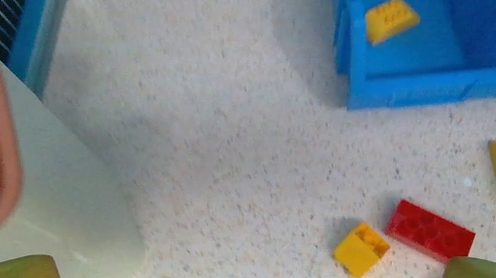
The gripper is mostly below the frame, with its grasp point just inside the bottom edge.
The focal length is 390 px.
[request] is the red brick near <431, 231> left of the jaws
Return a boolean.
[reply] False
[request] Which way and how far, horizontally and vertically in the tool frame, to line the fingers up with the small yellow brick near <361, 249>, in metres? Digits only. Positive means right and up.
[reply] [0.09, -0.16]
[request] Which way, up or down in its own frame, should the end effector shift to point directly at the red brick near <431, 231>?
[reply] down
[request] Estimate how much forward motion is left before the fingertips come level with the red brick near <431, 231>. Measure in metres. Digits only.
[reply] 0.19
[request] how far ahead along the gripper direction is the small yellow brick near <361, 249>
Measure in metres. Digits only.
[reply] 0.18
